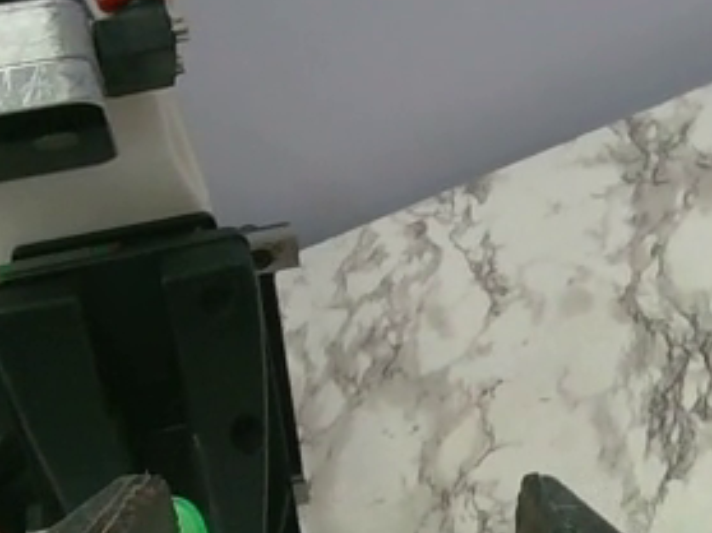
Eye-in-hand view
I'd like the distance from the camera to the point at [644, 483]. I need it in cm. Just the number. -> 45.1
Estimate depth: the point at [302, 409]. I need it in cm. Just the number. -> 62.2
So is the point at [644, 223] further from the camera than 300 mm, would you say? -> Yes
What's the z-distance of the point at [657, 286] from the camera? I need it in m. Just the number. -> 0.562
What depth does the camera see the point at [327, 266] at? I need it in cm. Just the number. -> 75.9
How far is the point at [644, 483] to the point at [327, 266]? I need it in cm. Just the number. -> 35.9
